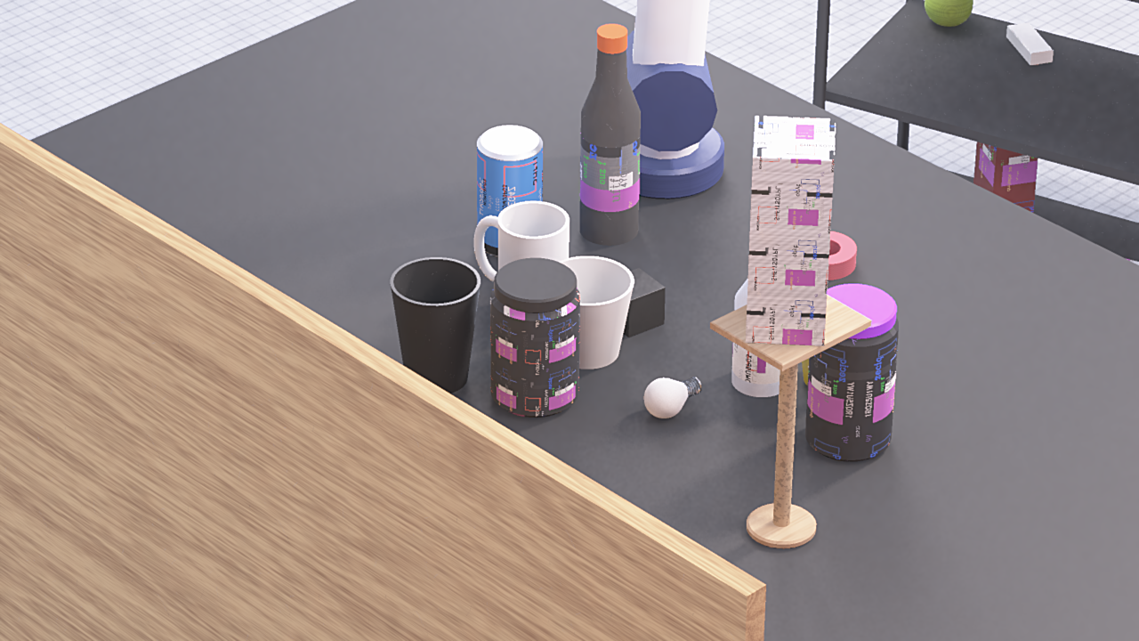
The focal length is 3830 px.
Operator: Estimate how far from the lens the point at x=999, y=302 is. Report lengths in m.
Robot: 3.81 metres.
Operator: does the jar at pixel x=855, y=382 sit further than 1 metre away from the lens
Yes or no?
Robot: Yes.
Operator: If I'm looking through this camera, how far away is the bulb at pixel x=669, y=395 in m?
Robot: 3.61 metres.
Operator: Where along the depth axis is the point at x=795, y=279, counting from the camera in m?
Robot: 3.29 metres.
